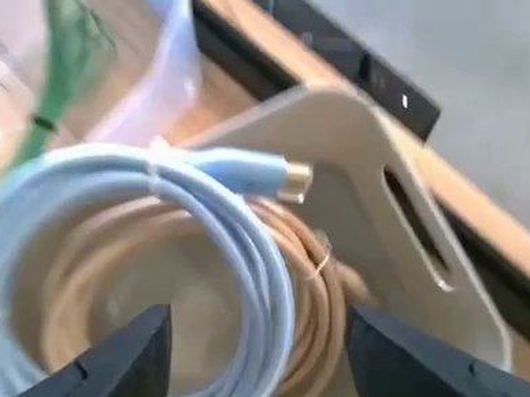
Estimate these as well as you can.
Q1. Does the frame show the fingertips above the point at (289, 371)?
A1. yes

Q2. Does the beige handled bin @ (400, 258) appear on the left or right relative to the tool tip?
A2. right

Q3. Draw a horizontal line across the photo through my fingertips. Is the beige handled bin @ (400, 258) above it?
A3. yes

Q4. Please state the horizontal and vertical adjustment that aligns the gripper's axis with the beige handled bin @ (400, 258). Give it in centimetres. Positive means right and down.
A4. 7.1, 2.2

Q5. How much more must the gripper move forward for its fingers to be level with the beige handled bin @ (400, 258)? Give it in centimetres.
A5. 9.4

